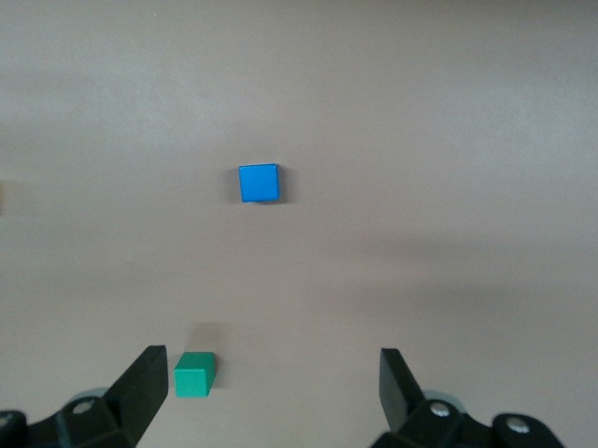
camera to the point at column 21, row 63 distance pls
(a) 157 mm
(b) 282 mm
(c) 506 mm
c
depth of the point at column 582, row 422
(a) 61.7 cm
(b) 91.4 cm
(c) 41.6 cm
a
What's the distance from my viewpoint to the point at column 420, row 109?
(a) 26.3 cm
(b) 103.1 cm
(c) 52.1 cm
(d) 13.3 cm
c
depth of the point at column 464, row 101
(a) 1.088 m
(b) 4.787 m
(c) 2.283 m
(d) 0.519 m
d
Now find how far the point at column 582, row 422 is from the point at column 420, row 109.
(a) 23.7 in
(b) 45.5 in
a
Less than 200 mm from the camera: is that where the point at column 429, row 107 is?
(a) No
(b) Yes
a
